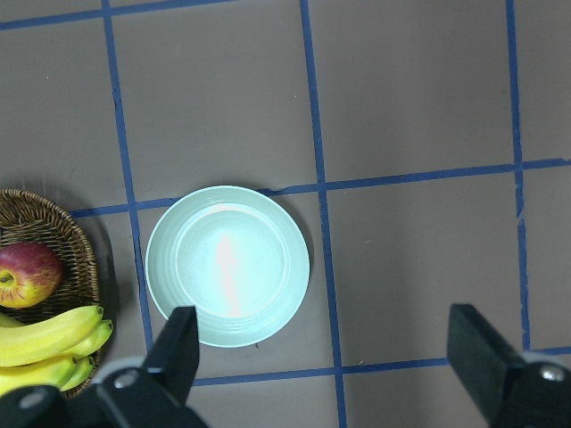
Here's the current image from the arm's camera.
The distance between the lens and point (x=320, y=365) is 53 centimeters.
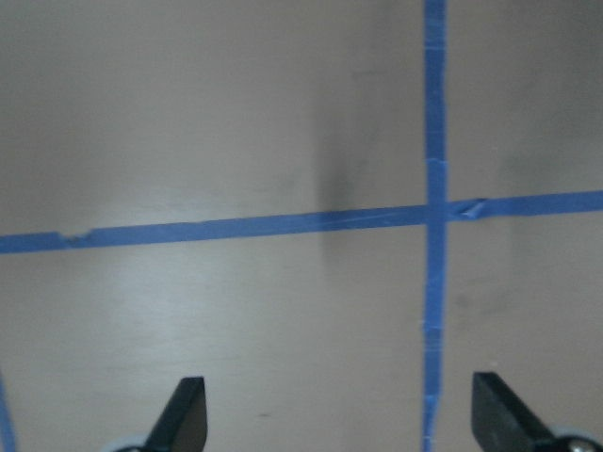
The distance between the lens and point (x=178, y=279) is 22 centimeters.
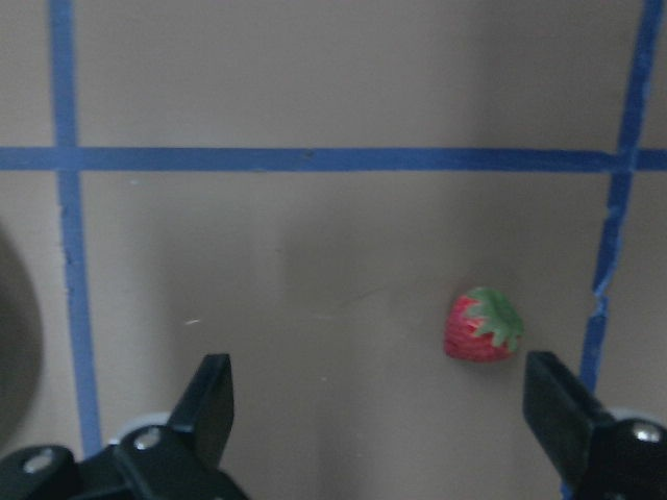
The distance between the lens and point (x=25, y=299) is 22 centimeters.
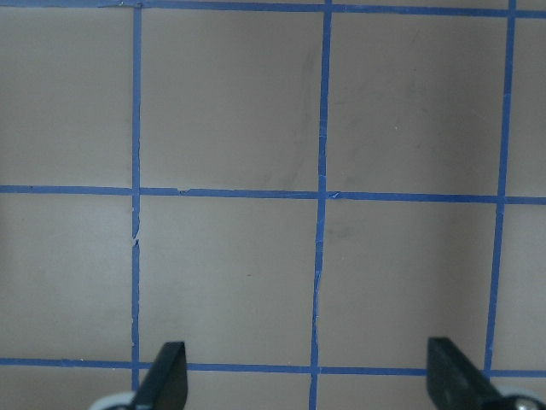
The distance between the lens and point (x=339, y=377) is 54 centimeters.
